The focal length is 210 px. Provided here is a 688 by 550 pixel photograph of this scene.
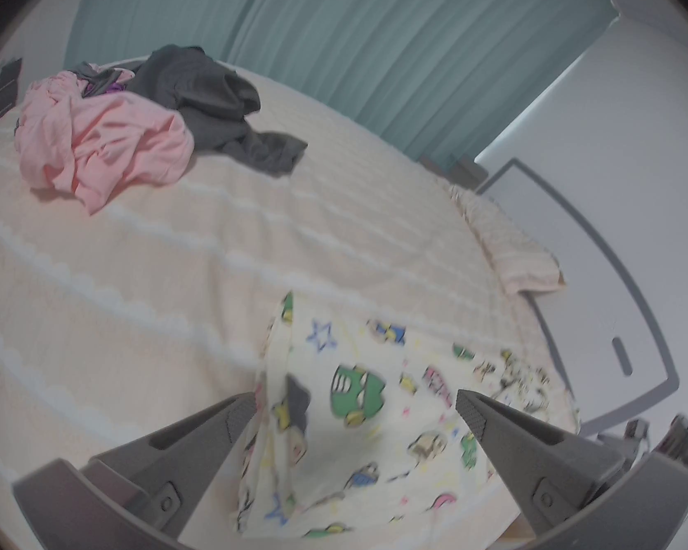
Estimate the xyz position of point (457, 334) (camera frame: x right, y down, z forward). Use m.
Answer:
(0.174, 0.089, 0.294)

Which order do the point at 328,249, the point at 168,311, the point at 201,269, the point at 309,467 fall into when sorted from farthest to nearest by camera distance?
the point at 328,249 > the point at 201,269 > the point at 168,311 > the point at 309,467

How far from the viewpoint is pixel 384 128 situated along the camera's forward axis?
125.1 centimetres

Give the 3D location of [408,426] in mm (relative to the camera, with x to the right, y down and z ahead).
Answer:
(55, 131, 154)

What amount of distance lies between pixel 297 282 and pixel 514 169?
5.068 ft

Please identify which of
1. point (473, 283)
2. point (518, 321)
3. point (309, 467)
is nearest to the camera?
point (309, 467)

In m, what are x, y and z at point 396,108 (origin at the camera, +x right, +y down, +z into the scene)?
(0.318, -1.068, 1.144)

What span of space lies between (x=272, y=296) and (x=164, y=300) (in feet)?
0.28

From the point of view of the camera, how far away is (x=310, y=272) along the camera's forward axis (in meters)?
0.21

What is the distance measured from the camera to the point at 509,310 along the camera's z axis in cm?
53.2

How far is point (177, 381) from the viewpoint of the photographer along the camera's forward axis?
0.10 m

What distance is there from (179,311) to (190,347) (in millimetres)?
29

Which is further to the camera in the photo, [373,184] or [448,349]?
[373,184]

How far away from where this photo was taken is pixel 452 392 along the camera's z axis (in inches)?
8.36

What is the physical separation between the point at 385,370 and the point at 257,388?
10.9cm

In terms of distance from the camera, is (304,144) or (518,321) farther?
(518,321)

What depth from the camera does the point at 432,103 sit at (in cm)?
110.9

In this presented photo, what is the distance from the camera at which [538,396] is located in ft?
0.95

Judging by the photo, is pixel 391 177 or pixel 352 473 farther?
pixel 391 177

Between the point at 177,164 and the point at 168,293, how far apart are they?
159 millimetres

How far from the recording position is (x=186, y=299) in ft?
0.46

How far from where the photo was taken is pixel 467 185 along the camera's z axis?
4.351 ft

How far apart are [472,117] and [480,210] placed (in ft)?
3.08
